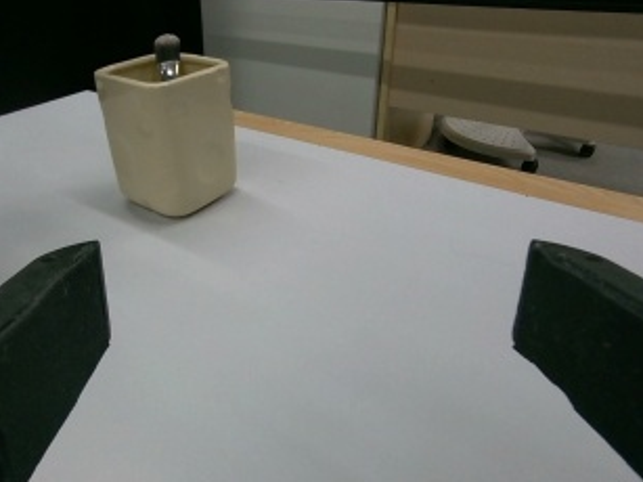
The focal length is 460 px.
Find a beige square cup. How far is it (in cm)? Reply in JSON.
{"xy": [168, 120], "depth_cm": 30.7}
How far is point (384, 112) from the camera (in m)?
1.534
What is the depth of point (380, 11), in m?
1.365
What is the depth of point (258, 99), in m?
1.806
